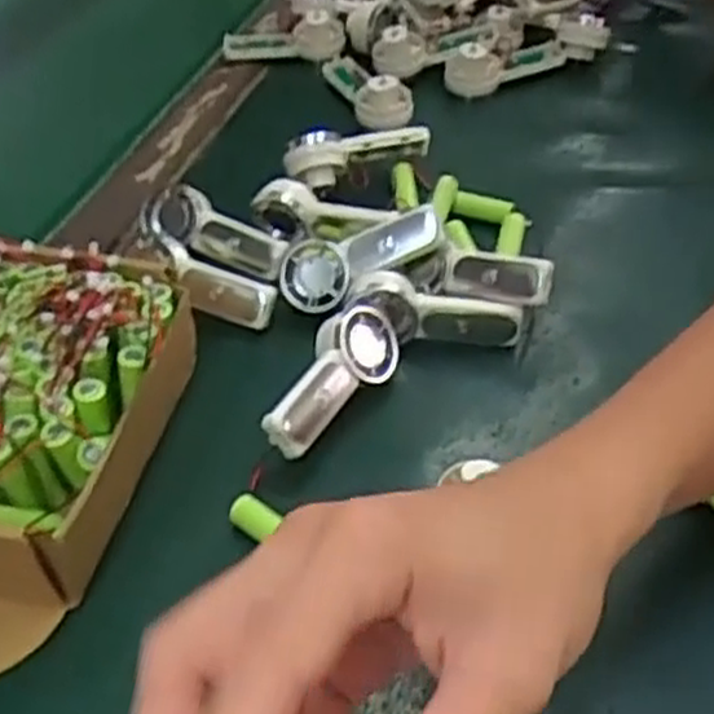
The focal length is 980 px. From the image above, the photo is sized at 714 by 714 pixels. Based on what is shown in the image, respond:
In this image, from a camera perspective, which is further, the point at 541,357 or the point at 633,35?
the point at 633,35

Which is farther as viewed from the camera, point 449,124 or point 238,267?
point 449,124

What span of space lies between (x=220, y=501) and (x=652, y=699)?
20.3 centimetres

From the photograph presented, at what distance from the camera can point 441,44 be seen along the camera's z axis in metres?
0.741

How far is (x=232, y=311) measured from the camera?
1.765 ft

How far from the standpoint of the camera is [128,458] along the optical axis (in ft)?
1.397

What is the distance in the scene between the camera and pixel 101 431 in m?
0.439

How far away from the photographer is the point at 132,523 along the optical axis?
440mm

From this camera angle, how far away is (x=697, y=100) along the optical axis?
0.691 meters

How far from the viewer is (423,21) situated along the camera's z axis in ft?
2.445

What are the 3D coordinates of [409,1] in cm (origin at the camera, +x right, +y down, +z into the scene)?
(4.0, -26.8, 74.2)

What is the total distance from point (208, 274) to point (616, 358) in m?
0.228

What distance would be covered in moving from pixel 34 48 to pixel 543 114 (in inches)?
43.77

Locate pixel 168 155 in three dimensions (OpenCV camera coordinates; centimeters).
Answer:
(-12.8, -13.6, 66.9)

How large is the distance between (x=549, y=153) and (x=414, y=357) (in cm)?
21.4

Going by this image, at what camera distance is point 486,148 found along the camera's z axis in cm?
63.8

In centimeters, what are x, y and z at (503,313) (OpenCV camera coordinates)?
(7.7, -2.3, 51.0)

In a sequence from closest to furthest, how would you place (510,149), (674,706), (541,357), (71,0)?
(674,706) → (541,357) → (510,149) → (71,0)

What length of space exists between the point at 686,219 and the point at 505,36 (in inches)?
8.10

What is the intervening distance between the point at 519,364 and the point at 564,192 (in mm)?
156

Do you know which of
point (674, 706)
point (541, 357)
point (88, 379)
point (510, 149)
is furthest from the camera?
point (510, 149)

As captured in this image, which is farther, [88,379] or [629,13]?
[629,13]

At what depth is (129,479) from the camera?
0.427 metres
